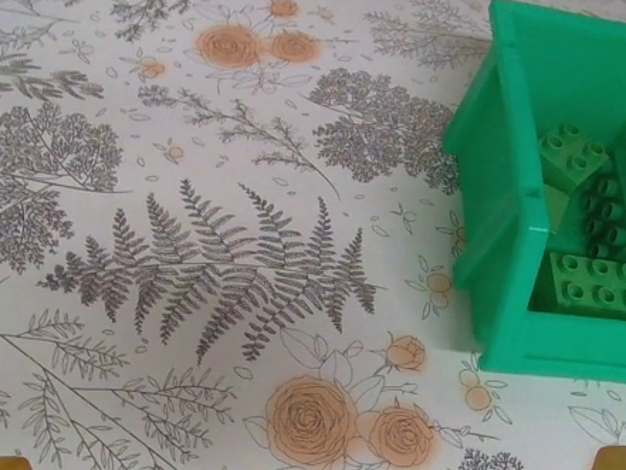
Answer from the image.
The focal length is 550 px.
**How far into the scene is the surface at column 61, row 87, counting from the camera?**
About 31.7 cm

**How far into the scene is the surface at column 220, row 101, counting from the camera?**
About 33.1 cm

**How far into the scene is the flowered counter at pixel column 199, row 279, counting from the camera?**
About 26.5 cm

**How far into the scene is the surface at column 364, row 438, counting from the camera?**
About 23.6 cm

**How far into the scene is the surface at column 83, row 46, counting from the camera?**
About 33.7 cm

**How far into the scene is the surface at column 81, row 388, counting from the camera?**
About 22.8 cm

